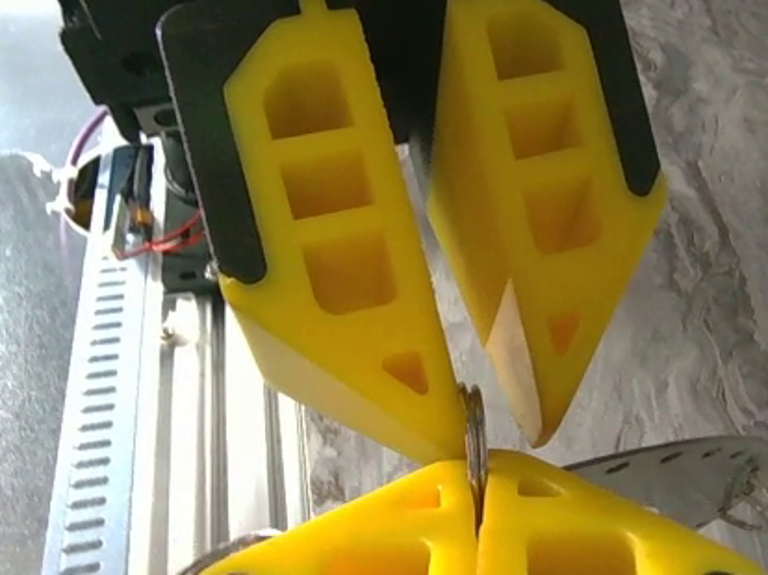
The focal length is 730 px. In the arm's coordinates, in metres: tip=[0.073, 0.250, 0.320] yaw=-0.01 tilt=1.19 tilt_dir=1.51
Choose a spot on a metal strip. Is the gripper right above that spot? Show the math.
Metal strip: pixel (84, 566)
Where the gripper would land: below the image
Error right in the image ≈ -0.159 m
Error up in the image ≈ 0.079 m
Image right, in the arm's axes = (cos(yaw), sin(yaw)) = (cos(-0.01), sin(-0.01)) = (1.000, -0.010)
Image up, in the arm's axes = (-sin(yaw), cos(yaw)) = (0.010, 1.000)
Move = error right × image right + error up × image up = -0.159 × (1.000, -0.010) + 0.079 × (0.010, 1.000) = (-0.158, 0.081) m
New position = tip + move = (0.073, 0.250) + (-0.158, 0.081) = (-0.085, 0.331) m
Distance to move = √((-0.158)² + 0.081²) = 0.178 m
Lined up (within 0.02 m)? 0.178 ≥ 0.02, so no
